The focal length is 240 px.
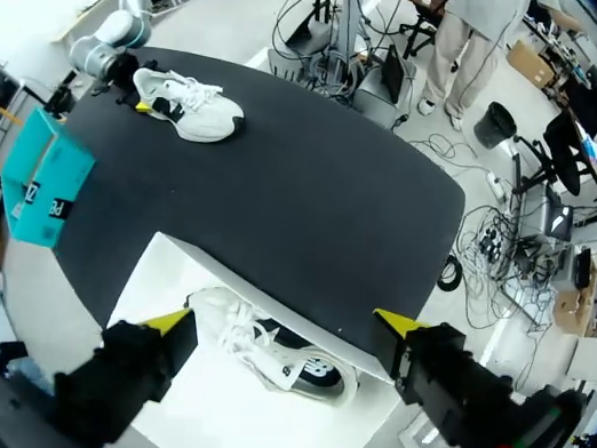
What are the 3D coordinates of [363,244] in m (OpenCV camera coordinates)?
(0.113, 0.034, 0.409)

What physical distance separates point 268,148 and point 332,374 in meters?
0.42

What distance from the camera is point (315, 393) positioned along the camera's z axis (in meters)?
0.29

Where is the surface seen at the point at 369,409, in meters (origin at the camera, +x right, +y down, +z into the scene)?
(0.109, 0.264, 0.258)

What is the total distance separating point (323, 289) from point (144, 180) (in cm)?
42.4

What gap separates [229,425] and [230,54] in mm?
2090

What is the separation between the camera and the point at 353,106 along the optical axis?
1.13m

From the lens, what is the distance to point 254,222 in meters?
0.42

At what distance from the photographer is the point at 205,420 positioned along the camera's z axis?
32.7 centimetres

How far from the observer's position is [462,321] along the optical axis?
109.4 centimetres

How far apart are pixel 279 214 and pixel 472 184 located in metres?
1.47

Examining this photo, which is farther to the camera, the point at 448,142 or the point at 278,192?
the point at 448,142

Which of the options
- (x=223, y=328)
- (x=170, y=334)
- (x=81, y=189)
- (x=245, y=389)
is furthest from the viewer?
(x=81, y=189)

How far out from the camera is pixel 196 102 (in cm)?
38.4

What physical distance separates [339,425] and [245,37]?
2303 millimetres

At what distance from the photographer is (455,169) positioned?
1277mm

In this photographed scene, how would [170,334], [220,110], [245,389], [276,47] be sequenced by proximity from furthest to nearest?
[276,47] > [220,110] > [245,389] > [170,334]

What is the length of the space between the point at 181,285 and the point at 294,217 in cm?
23.8

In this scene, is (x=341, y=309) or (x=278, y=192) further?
(x=278, y=192)

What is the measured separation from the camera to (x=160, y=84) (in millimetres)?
402

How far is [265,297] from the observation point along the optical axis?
1.102 ft

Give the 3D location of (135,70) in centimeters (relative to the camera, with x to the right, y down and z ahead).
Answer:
(-38.9, -38.5, 39.9)

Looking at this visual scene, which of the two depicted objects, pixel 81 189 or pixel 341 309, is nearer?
pixel 341 309
